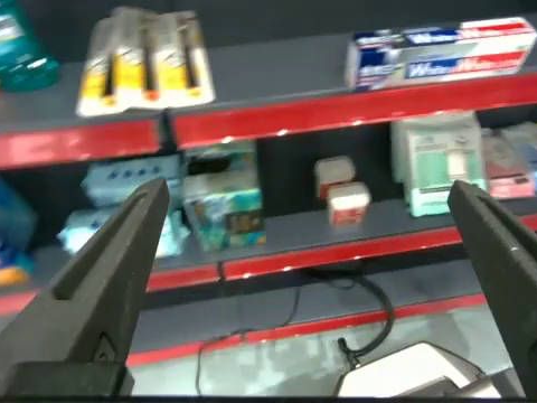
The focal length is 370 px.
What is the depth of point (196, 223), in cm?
70.4
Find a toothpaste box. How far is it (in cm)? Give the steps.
Pixel: (477, 49)
Endpoints: (438, 27), (444, 81)
Apparent span = sqrt((444 - 438)^2 + (81 - 27)^2) = 54 px
True span: about 6.4 cm
Distance = focal length * true span / apparent span = 370 * 6.4 / 54 = 43.9 cm
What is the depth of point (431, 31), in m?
0.44
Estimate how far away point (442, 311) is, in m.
1.20
